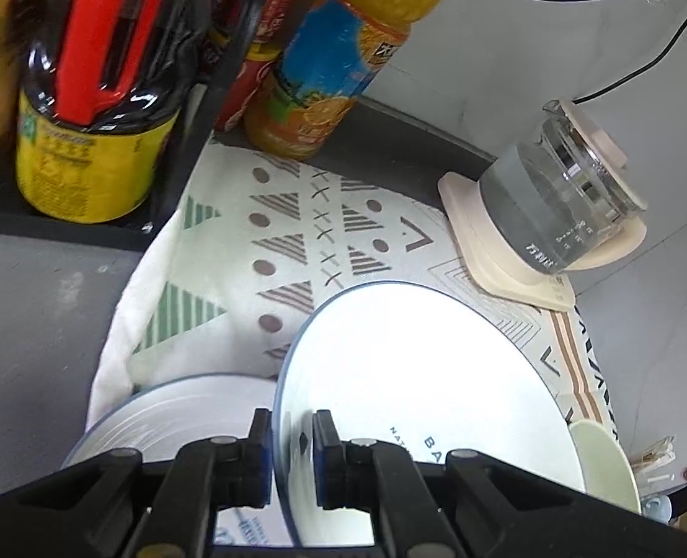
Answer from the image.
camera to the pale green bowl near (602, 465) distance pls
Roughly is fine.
The camera is 13 inches from the pale green bowl near (602, 465).
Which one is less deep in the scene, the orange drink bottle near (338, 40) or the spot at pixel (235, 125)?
I'd say the orange drink bottle near (338, 40).
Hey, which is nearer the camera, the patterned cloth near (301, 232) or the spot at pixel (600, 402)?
The patterned cloth near (301, 232) is nearer the lens.
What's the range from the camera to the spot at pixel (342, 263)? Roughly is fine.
It's about 15 inches away.
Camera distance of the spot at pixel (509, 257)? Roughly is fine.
The camera is 19 inches from the spot at pixel (509, 257).
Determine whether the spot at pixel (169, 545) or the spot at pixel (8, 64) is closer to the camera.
The spot at pixel (169, 545) is closer.
